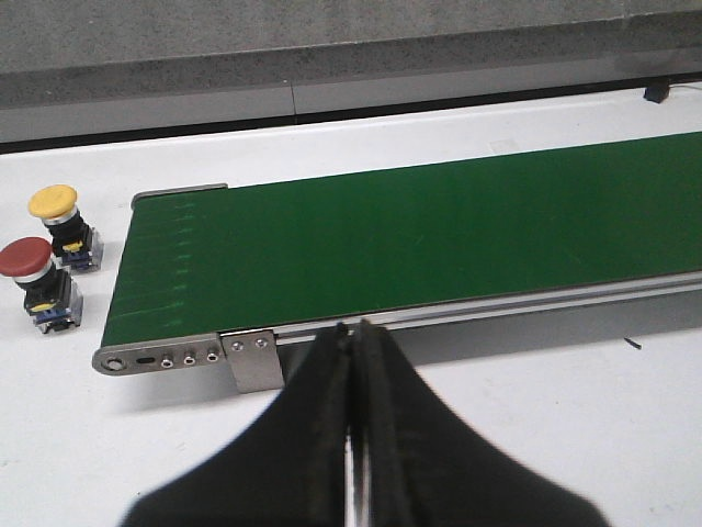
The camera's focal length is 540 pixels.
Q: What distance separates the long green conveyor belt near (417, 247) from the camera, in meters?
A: 0.394 m
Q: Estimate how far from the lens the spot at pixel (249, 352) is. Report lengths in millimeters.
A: 358 mm
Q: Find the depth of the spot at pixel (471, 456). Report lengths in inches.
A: 2.7 in
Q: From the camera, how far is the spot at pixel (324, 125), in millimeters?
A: 638 mm
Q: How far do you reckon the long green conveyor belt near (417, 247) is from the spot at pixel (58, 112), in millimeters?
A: 448 mm
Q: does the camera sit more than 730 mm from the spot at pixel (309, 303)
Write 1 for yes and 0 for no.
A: 0
